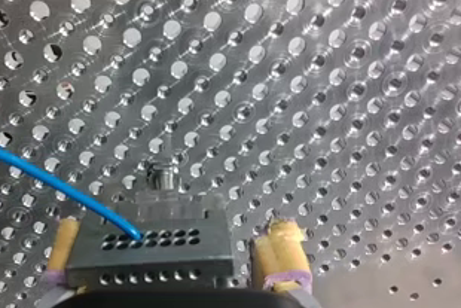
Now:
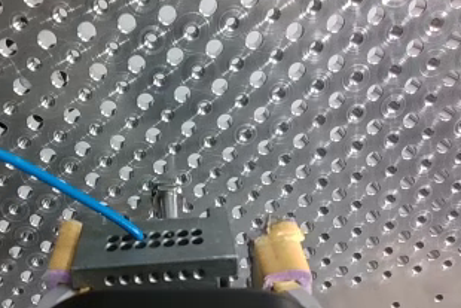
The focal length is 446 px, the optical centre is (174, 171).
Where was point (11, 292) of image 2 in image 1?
[3, 274]
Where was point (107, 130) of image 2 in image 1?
[102, 106]
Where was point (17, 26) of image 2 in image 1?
out of view
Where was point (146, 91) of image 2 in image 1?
[142, 66]
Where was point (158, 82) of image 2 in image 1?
[154, 57]
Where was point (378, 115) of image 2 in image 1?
[379, 93]
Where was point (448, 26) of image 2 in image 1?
[452, 0]
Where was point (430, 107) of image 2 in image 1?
[432, 85]
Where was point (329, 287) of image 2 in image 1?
[327, 271]
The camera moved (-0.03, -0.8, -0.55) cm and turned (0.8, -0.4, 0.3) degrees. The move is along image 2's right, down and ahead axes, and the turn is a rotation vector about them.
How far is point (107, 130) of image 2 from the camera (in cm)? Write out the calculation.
In image 1: (102, 106)
Lens distortion: small
Corrected for the turn = (102, 106) rotated by (-0.8, 0.4, -0.3) degrees = (105, 113)
Parallax in y = 113 - 130 = -17 px
Pixels from centre = 113 - 171 = -58 px
Depth = (focal length * move down - pixels from centre * move ahead) / parallax = (446 * (-0.8) - (-58) * (-0.55)) / (-17) = (-356.8 - 31.9) / (-17) = -388.7 / (-17) = 22.9 cm
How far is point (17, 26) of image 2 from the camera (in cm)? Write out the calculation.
In image 1: out of view, so can't triangulate
Estimated depth ~ 21.4 cm
